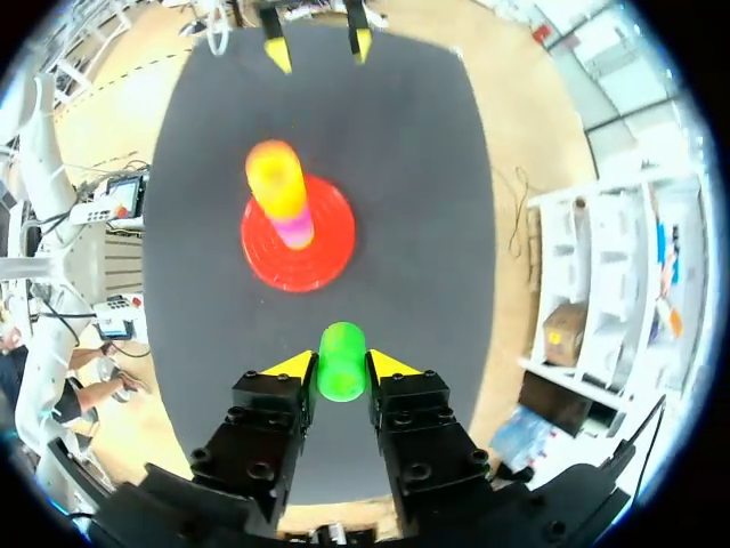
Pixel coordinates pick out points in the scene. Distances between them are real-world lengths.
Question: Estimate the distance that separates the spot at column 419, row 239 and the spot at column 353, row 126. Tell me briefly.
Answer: Straight line: 231mm.

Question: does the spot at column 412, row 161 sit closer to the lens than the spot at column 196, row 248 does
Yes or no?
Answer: No.

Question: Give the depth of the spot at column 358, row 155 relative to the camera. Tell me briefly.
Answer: 377mm.

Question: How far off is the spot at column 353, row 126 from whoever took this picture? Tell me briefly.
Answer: 372mm or so.

